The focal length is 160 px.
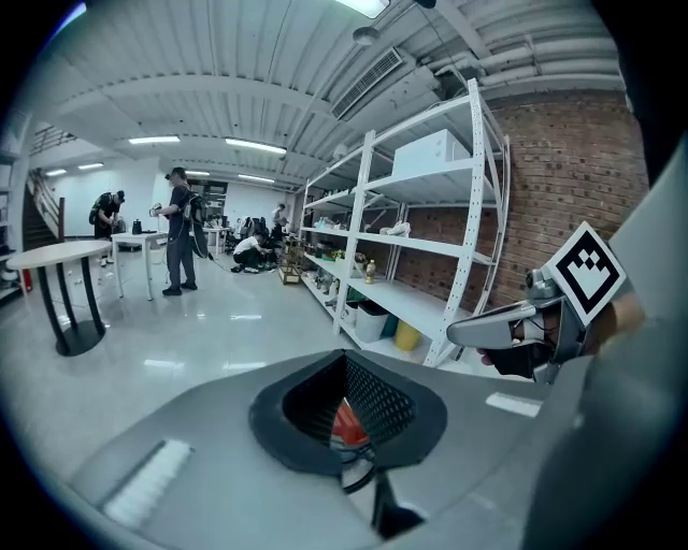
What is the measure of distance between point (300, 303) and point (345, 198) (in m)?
1.44

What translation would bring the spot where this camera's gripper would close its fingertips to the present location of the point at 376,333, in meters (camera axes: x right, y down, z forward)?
(0.252, 0.425, 1.093)

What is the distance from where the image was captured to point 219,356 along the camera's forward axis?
3.125 ft

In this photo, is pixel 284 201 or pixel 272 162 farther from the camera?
pixel 284 201

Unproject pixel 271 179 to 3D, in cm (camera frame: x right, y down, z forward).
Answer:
(-243.7, -313.9, 482.6)

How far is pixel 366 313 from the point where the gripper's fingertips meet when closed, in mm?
1094

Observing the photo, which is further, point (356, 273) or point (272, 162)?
point (272, 162)

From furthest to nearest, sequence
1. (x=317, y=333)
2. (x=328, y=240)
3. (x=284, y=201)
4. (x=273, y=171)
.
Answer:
(x=284, y=201) → (x=273, y=171) → (x=328, y=240) → (x=317, y=333)

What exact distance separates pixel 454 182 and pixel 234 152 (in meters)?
5.02

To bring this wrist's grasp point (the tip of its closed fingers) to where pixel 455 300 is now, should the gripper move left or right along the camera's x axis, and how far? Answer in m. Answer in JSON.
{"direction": "right", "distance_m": 0.488}

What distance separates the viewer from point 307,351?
1.25 m

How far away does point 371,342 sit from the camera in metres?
1.22

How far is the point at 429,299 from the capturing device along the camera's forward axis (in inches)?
48.05

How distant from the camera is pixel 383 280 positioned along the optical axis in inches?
63.66

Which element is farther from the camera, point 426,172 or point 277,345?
point 277,345

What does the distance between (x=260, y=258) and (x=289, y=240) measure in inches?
43.39

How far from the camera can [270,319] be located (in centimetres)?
159.7

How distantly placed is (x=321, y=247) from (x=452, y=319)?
8.131 feet

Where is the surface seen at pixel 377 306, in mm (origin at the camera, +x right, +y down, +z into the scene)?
(277, 279, 1272)

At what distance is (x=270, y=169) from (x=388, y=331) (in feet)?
19.02

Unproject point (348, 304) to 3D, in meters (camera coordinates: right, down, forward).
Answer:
(0.051, 0.302, 1.488)

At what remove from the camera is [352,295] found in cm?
200.6

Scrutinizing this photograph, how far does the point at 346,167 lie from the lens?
1.84m

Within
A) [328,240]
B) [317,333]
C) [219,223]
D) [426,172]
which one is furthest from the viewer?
[219,223]

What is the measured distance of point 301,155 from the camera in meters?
3.50

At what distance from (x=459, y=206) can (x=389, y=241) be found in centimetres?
75.5

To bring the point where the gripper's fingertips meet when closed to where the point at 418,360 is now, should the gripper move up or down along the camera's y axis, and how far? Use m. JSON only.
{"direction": "down", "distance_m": 0.599}
